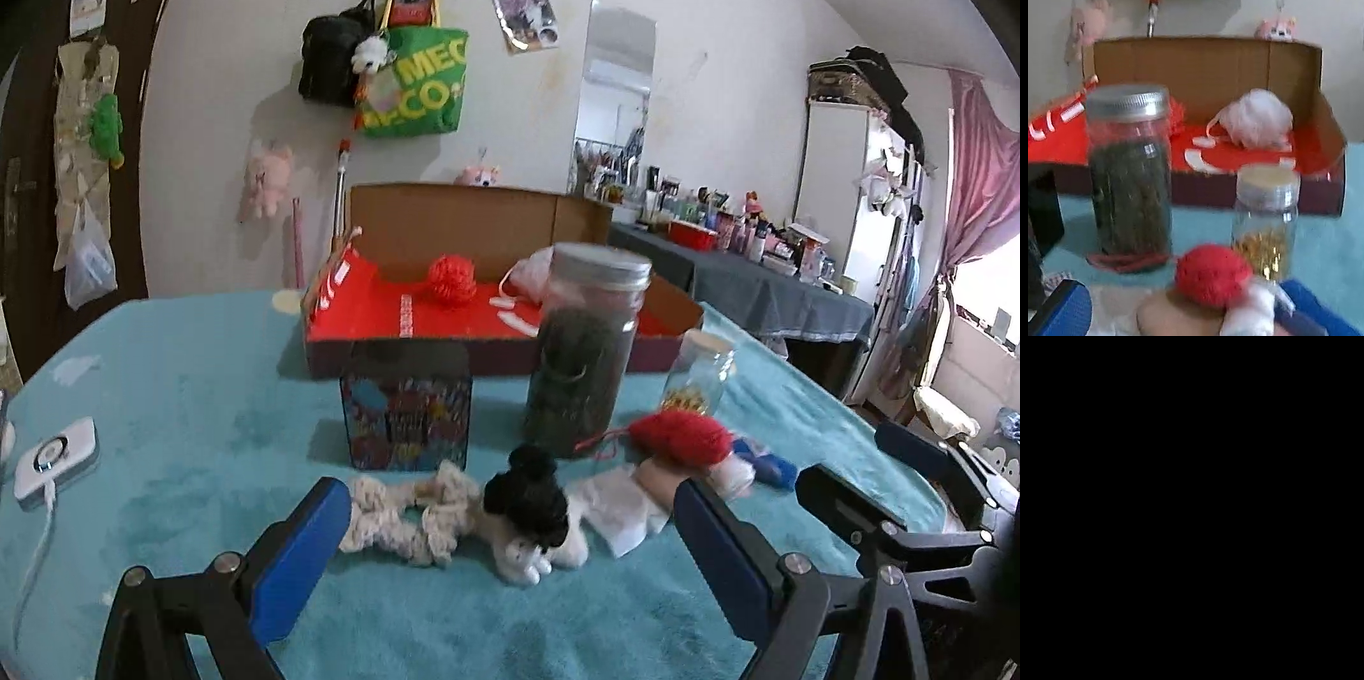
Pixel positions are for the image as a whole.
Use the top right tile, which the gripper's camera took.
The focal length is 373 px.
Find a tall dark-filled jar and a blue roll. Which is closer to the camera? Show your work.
Tall dark-filled jar: at (1129, 167), depth ≈ 22.3 cm
Blue roll: at (1323, 330), depth ≈ 19.5 cm
Compare the depths: 19.5 < 22.3
Closer: blue roll
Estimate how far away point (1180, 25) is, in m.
1.339
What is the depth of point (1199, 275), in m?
0.198
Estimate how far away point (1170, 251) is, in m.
0.270
